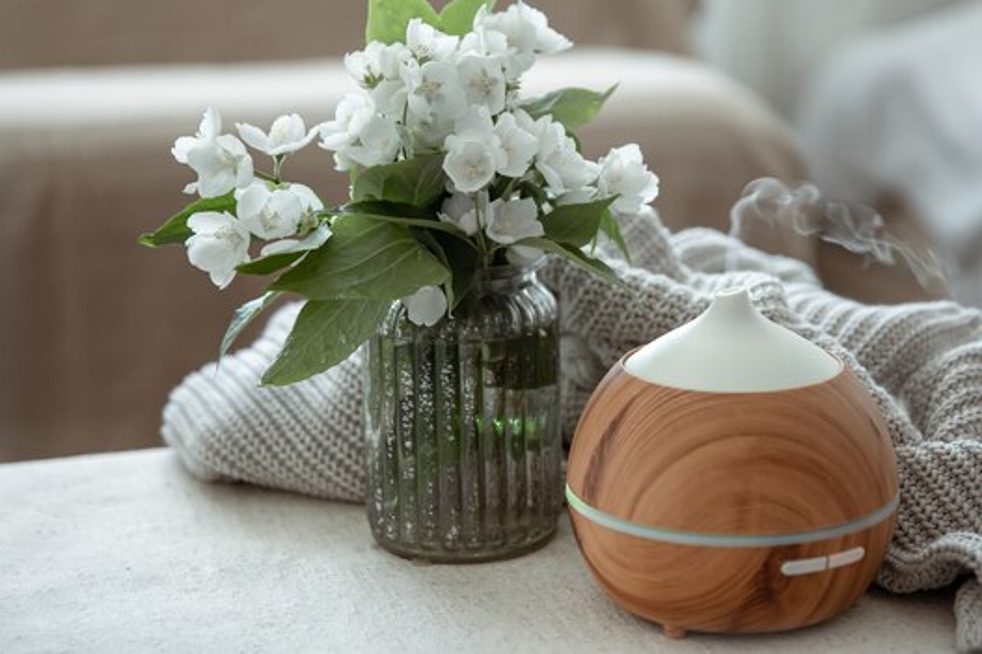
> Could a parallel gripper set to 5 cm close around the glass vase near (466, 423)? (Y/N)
N.
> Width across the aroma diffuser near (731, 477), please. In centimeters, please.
14.6 cm.
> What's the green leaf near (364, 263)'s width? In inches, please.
1.5 in.
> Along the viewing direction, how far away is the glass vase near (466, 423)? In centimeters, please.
115.3 cm.
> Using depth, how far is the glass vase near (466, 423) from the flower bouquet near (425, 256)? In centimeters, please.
9.8 cm.
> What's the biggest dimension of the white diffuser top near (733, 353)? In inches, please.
3.7 in.
